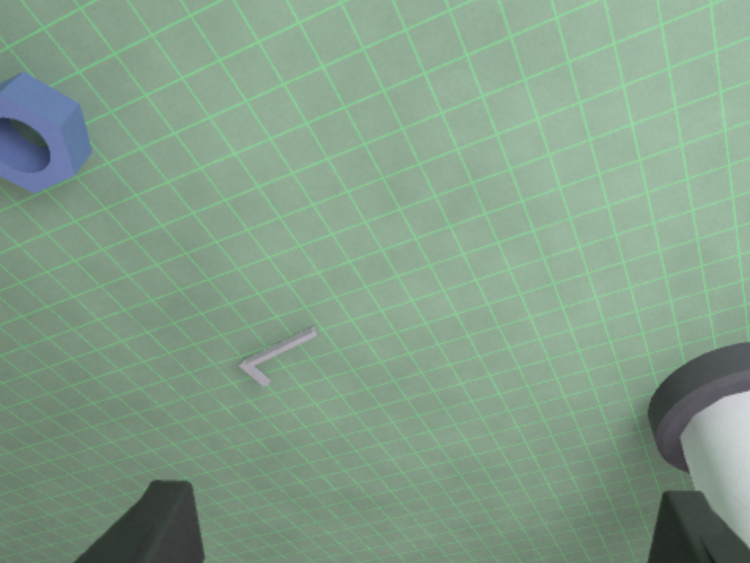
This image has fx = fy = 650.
- What forward distance along the gripper's pointing direction separates the fingertips from the nut at (13, 147)? No need to be exact.
- 6 inches along the approach axis.
- What's the sideways correction so the jaws line up with the nut at (13, 147)? No need to be exact.
- For the nut at (13, 147): 6 inches to the left.
- What forward distance along the gripper's pointing direction separates the fingertips from pixel (381, 224)? No need to be exact.
- Close to 7 inches.
- Suppose you drive the end effector forward by 20 inches. Would you still come up short of the hex key at (272, 351)?
- no
- how far do the fingers have to go forward to get to pixel (277, 46)
No need to be exact.
- Still 6 inches.
- In order to align with the hex key at (272, 351), should the arm translate left or right?
- My answer: left.
- What is the two-direction offset between the gripper axis and pixel (566, 66)? No need to be exact.
- Correction is 2 inches to the right and 2 inches up.
